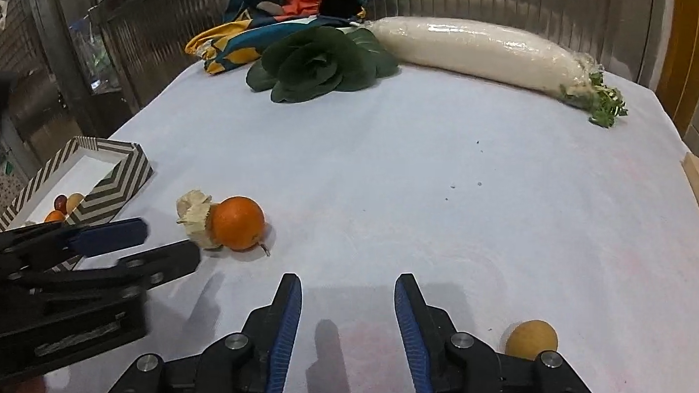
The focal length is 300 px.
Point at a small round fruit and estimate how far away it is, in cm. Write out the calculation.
Location: (235, 222)
Endpoints: (235, 196), (235, 250)
Apparent span = 250 - 196 = 54 px
Actual span ≈ 3.2 cm
Distance from the camera = focal length · actual span / apparent span = 300 · 3.2 / 54 = 17.8 cm
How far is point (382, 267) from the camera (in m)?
0.164
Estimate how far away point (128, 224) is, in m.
0.165
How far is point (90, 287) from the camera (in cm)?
8.7
